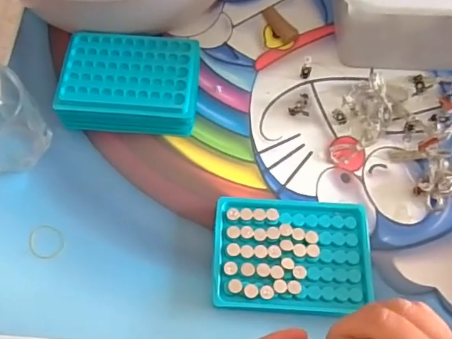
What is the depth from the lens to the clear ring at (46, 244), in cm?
41.6
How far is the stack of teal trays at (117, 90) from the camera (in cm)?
45.7
